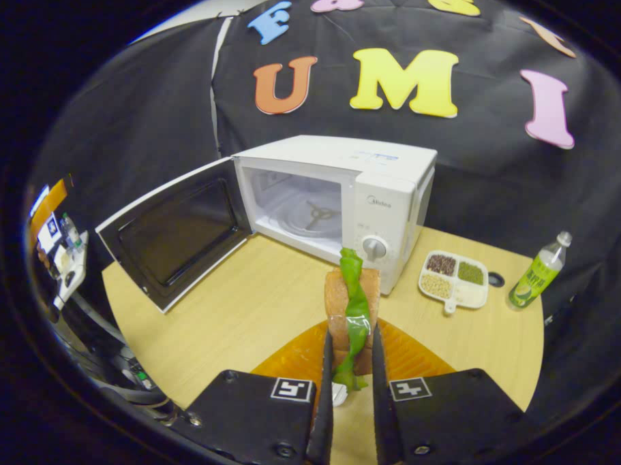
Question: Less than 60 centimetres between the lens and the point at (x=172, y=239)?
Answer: yes

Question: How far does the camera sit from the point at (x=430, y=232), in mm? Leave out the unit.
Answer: 573

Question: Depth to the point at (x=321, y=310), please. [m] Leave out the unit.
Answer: 0.383

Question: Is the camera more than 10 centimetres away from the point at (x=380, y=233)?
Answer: yes

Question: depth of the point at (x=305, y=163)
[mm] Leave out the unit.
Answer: 380

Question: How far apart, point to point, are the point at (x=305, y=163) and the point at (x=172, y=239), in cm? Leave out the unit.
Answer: 33.8

